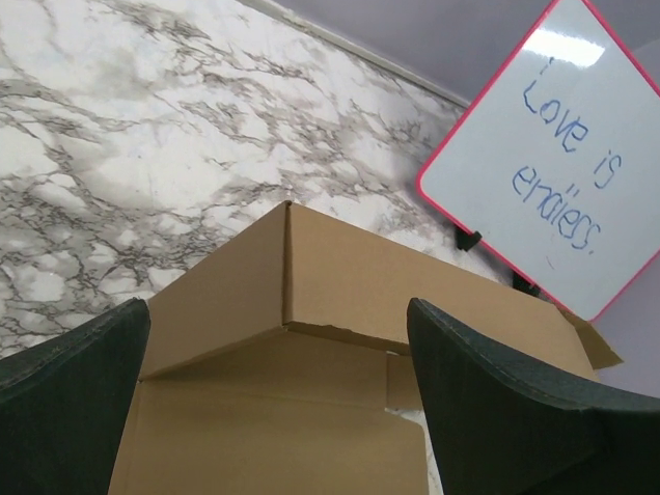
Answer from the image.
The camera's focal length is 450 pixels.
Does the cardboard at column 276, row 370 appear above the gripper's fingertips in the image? No.
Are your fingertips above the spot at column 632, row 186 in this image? No.
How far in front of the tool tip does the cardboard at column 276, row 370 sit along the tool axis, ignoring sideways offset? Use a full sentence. In the gripper's forward direction, the gap from the tips to the cardboard at column 276, row 370 measures 3.6 inches.
